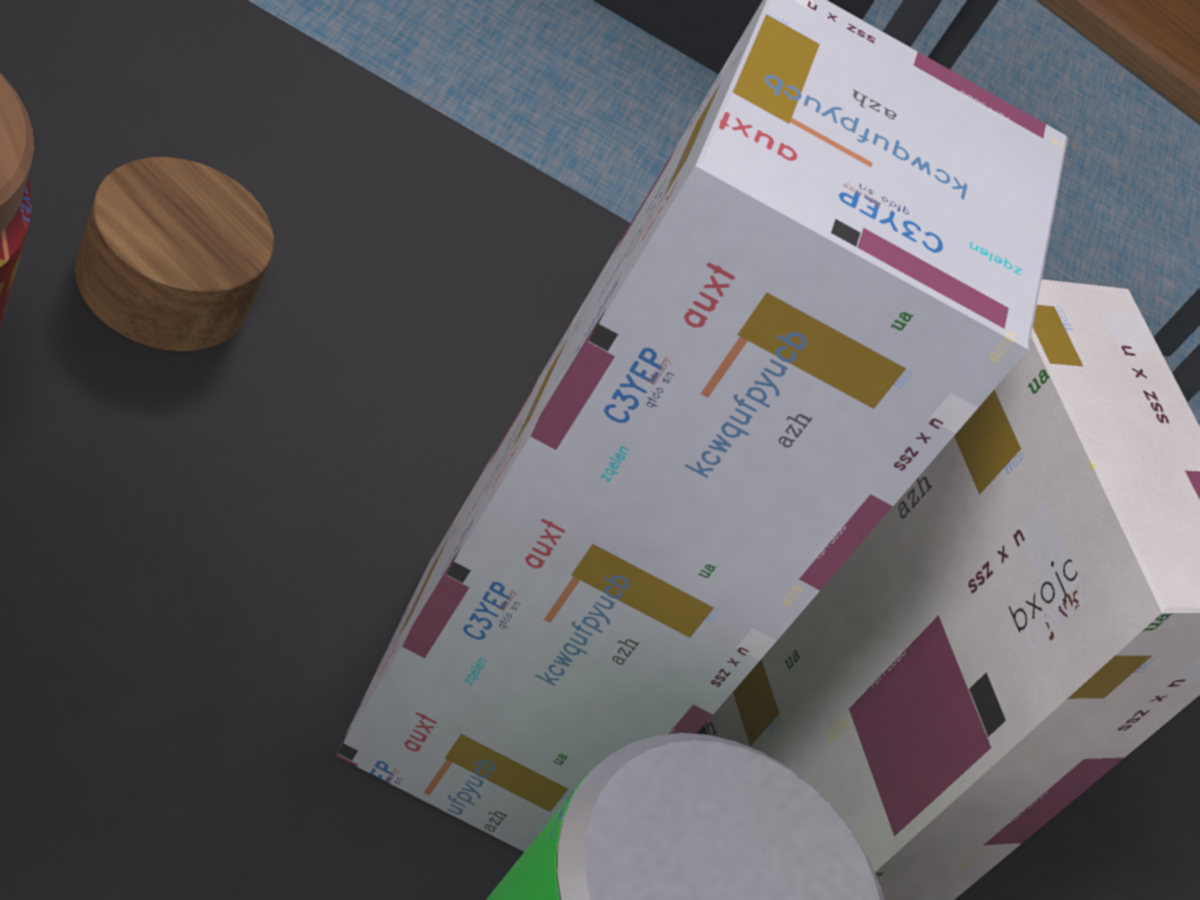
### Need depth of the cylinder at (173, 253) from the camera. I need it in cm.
roughly 54.1 cm

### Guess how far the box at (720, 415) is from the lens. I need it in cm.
roughly 38.0 cm

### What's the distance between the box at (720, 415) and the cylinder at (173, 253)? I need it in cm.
roughly 22.0 cm

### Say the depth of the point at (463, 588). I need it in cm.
roughly 43.6 cm

